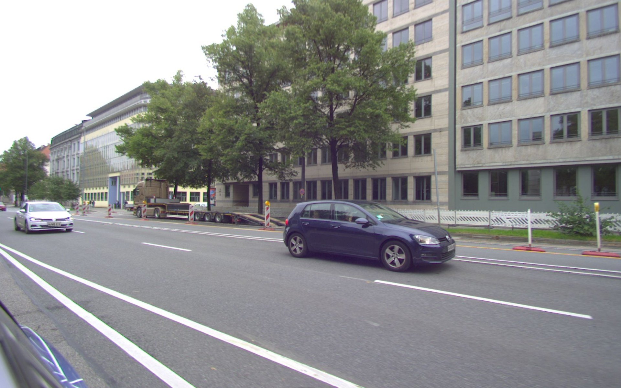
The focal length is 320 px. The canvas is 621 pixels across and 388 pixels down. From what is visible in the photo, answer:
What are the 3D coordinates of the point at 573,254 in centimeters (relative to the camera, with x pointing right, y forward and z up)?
(794, 955, -177)

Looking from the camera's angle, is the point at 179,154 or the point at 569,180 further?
the point at 179,154

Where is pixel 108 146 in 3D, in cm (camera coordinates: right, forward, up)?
(-4445, 7264, 1015)

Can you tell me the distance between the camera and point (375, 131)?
22.2 m

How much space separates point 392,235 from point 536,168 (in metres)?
19.7

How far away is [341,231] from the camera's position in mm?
7232

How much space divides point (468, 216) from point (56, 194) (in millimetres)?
75284

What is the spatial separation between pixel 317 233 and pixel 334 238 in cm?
47

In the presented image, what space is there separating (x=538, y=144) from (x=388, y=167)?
10.6 meters

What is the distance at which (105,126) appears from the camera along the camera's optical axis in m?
74.7

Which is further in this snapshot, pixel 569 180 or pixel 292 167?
pixel 292 167

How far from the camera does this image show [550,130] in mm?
20565

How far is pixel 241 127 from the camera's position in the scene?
23.5 meters

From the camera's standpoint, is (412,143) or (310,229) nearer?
(310,229)

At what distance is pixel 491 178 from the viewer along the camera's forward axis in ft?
75.9

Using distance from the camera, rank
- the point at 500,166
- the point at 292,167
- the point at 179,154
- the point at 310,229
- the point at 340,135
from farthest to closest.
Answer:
the point at 292,167, the point at 179,154, the point at 500,166, the point at 340,135, the point at 310,229

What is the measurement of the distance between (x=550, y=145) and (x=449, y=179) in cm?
648

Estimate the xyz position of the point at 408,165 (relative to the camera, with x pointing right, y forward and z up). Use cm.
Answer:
(854, 2671, 218)

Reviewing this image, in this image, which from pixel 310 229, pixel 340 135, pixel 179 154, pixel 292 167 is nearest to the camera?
pixel 310 229

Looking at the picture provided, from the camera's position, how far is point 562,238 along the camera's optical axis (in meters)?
14.7

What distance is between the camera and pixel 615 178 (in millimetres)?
22529

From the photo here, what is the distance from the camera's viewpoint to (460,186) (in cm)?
2428

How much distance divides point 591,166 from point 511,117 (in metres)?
5.30
